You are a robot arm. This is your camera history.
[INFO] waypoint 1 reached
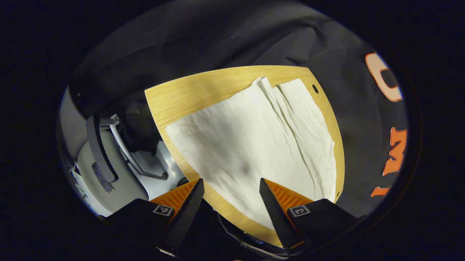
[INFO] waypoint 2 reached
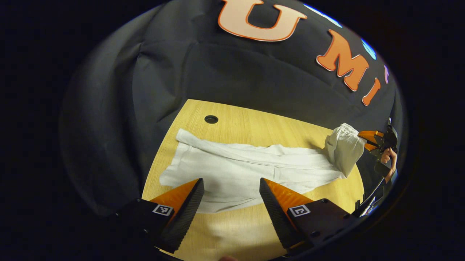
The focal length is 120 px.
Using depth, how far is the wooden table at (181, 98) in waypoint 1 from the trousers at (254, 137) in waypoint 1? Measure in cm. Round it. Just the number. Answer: 16
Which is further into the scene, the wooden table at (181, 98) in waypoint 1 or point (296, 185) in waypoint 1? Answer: point (296, 185) in waypoint 1
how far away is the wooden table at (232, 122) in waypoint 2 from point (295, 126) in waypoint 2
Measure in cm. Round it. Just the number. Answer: 36
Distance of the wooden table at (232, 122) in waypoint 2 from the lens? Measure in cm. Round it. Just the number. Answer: 48
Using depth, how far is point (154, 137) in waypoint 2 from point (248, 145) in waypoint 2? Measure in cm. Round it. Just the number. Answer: 45
